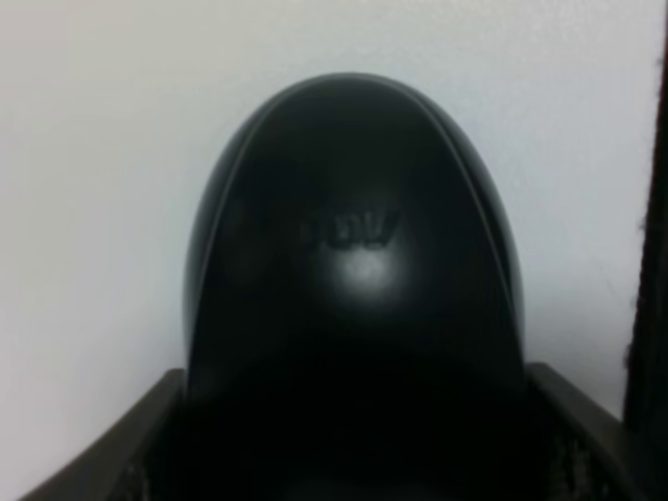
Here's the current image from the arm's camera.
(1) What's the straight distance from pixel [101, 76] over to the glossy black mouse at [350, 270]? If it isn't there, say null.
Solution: 2.2 inches
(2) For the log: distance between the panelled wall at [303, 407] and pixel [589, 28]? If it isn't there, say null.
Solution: null
